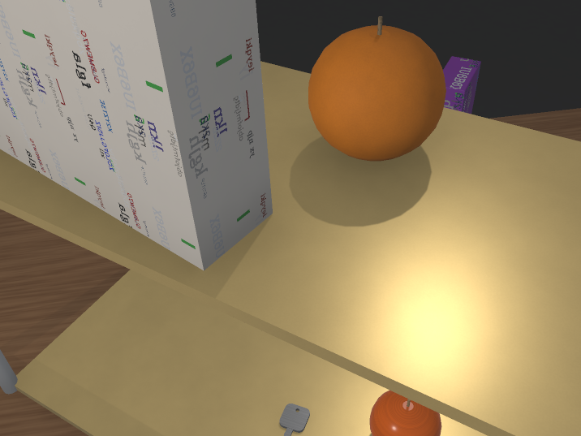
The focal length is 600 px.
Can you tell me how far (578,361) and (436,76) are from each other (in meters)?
0.171

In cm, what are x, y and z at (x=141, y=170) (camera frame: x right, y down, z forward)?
(-7.4, -2.3, 30.0)

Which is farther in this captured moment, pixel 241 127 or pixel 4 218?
pixel 4 218

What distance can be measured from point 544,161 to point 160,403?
1.449ft

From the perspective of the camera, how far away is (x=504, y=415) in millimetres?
248

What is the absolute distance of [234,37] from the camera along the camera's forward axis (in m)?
0.267

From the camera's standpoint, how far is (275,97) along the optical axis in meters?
0.451

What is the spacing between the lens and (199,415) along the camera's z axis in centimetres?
60.5

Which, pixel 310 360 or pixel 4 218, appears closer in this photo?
pixel 310 360

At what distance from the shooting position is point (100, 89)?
0.925 feet

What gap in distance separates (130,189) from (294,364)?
0.380m

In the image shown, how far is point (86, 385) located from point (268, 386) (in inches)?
7.66

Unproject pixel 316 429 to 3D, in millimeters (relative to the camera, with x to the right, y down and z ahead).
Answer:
(26, 208, 588)

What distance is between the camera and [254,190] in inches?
12.82

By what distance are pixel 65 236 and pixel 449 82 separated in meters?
0.567

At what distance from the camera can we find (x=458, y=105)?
0.769m

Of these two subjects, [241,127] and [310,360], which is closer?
[241,127]

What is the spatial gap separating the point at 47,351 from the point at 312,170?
0.446 m

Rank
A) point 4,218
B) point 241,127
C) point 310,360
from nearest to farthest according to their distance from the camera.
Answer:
1. point 241,127
2. point 310,360
3. point 4,218

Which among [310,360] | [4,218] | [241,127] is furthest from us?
[4,218]

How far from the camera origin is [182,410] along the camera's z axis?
61.0cm

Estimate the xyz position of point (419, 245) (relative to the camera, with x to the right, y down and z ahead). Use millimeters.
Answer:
(70, 15, 326)

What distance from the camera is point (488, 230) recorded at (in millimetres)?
333
